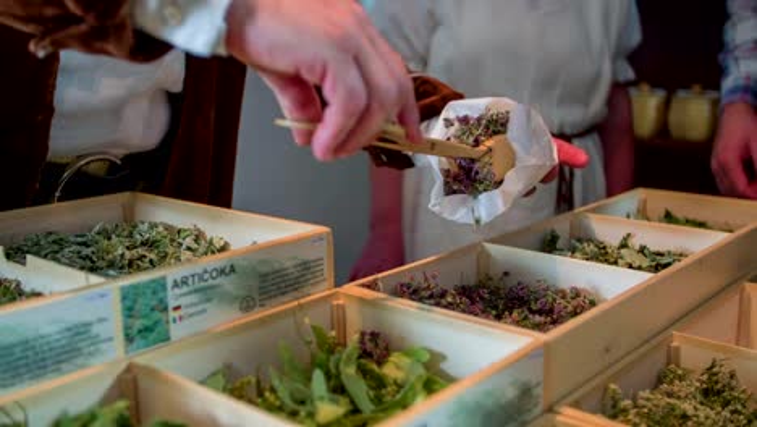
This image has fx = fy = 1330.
Input: Guess how far the dried herb pile seen at (505,301) is from the lens. A rough figure will do.
Output: 1.2 metres
Input: Is the gap between the camera and point (702,270) smaller than 0.9 metres? (Y/N)
Output: N
Input: Checking: how far is point (646,314) from my camera right now? A rough figure will do.
Output: 1.2 metres
Input: Distance of point (363,41) from the lens? A rough figure will do.
Output: 1.0 metres
Input: Point (159,219) is how far from the camera? A rough figure will do.
Output: 1.3 metres
